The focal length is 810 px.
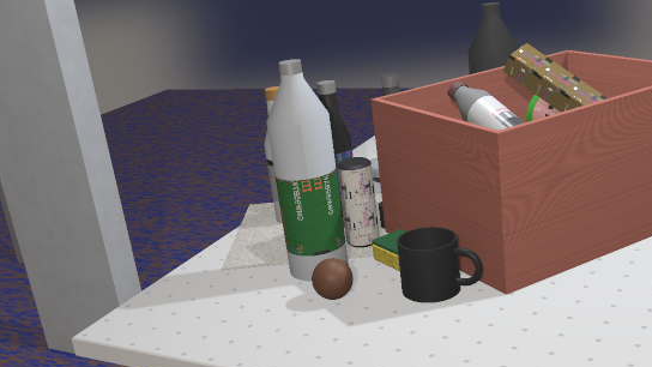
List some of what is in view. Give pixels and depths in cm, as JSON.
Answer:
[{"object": "box", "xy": [549, 79], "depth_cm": 118.3}, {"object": "bottle", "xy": [305, 174], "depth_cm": 111.7}, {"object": "mug", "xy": [433, 266], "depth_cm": 104.3}, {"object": "can", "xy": [358, 200], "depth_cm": 123.3}]

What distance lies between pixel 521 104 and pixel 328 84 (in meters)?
0.330

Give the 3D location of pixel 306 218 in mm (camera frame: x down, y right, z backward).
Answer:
(50, -28, -1138)

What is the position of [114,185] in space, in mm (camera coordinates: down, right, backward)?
(7, -684, -2639)

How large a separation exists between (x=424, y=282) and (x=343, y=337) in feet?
0.438

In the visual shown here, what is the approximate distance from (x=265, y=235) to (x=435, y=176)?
0.356m

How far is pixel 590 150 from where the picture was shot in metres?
1.065

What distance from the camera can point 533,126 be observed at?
3.311ft

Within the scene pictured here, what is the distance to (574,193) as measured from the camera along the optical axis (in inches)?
42.13

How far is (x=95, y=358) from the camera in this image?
109.0 cm

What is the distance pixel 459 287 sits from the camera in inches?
42.47

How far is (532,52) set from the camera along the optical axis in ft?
3.996

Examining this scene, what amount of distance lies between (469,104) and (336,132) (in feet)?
0.874

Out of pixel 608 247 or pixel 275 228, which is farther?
pixel 275 228

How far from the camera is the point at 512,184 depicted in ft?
3.327

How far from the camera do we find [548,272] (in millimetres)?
1081
